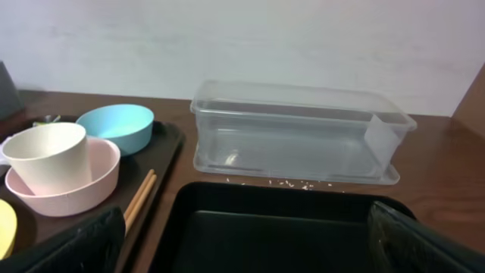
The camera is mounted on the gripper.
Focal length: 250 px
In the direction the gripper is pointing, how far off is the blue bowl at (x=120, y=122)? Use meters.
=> Something like 0.347 m.
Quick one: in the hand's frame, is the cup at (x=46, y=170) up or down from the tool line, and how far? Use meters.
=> Move the gripper 0.068 m down.
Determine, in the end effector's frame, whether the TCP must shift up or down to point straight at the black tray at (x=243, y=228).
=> Move down.
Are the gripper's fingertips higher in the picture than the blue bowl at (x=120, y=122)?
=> No.
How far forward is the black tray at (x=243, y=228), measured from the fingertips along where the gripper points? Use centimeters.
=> 14.9 cm in the pointing direction.
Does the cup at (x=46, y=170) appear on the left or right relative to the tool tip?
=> Confirmed: left.
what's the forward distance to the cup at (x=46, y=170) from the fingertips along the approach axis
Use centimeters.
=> 14.3 cm or so.
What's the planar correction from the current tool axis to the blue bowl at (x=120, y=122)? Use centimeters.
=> Go 22.4 cm left and 9.4 cm down.
